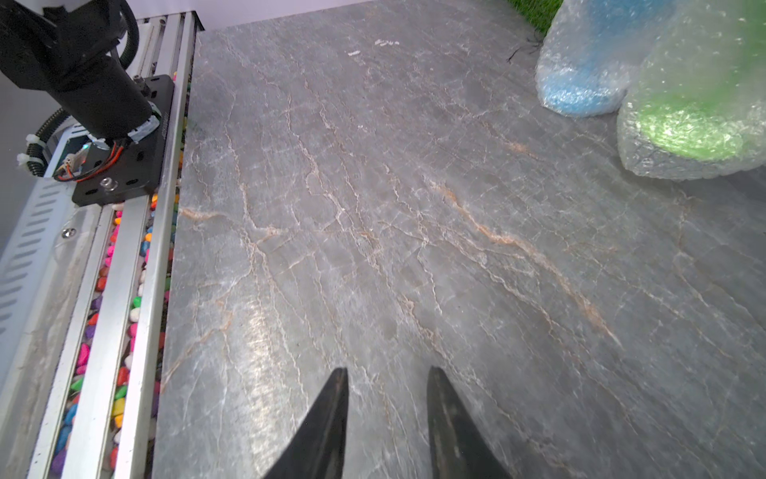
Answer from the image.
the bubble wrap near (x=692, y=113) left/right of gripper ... Right.
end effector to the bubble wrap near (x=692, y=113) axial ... 15 centimeters.
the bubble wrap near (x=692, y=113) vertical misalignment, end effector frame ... 7 centimeters up.
